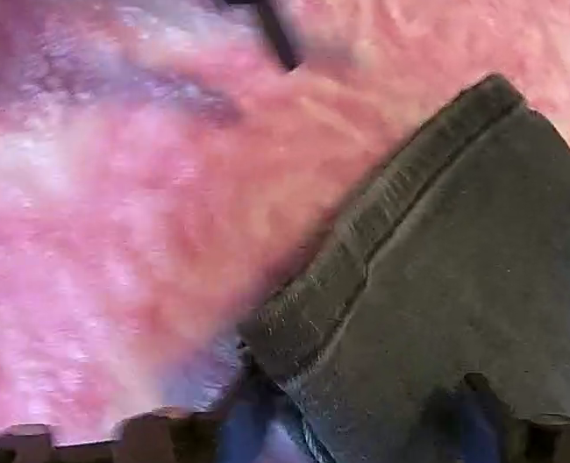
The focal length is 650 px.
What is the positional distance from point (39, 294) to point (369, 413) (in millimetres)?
85

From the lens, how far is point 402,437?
0.145 m

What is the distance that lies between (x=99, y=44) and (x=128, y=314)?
91 millimetres

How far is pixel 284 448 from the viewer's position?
0.483ft

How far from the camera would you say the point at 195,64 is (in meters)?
0.209

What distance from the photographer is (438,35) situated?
0.262 metres

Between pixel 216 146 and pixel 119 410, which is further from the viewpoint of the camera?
pixel 216 146

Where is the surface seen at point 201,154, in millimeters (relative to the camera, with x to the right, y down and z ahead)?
(-25, -23, 194)

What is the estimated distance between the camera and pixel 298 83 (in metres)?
0.221

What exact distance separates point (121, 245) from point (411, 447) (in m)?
0.090

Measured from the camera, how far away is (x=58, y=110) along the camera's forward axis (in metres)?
0.183

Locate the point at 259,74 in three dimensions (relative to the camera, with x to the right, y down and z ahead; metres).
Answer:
(-0.009, -0.053, 0.216)

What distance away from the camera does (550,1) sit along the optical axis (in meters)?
0.314

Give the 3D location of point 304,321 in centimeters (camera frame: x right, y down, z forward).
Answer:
(0.4, 2.0, 14.7)

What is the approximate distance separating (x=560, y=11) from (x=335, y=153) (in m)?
0.188

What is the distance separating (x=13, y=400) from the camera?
0.142 metres

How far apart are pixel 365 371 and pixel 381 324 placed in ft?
0.044

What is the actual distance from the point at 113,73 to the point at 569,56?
0.727ft

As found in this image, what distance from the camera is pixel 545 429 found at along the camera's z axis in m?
0.094
